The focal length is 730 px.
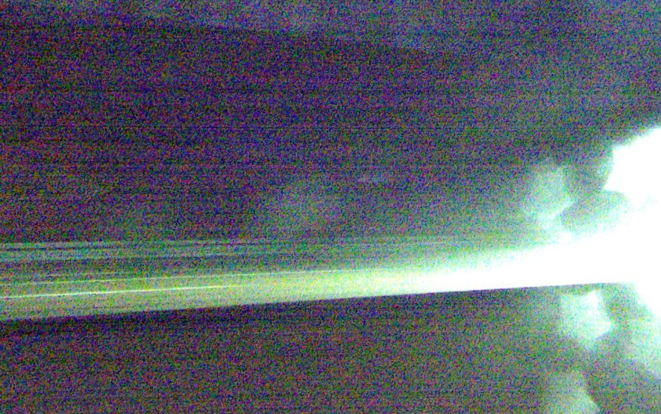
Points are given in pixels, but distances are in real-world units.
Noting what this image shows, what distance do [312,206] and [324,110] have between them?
931 centimetres

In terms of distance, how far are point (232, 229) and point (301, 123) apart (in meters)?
9.46

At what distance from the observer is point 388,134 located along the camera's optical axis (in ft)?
123

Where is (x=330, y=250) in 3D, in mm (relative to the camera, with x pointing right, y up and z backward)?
(80, -1561, -28080)

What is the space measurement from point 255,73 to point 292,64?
11.5ft

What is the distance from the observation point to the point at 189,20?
40897 mm

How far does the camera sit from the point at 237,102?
1505 inches

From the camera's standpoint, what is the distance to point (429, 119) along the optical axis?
133 feet

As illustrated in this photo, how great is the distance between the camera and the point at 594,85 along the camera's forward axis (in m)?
48.6

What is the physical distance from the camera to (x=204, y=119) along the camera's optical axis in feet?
119

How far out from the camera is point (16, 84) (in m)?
34.5

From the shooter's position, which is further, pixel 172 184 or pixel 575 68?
pixel 575 68

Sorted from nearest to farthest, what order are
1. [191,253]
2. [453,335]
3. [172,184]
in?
[453,335], [191,253], [172,184]

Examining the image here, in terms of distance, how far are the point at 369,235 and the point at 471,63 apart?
63.5 feet

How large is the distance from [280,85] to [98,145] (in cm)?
1012

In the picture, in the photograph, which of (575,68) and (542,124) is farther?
(575,68)

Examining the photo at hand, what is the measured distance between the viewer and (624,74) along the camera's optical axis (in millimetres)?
48385

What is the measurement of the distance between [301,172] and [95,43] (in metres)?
11.7

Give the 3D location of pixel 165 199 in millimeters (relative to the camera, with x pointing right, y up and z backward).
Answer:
(-6169, 292, -30643)

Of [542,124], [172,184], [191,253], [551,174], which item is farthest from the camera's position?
[542,124]

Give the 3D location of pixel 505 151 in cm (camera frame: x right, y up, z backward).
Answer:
(878, 270, -3621)

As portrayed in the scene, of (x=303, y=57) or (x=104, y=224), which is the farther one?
(x=303, y=57)

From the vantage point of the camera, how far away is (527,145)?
133ft
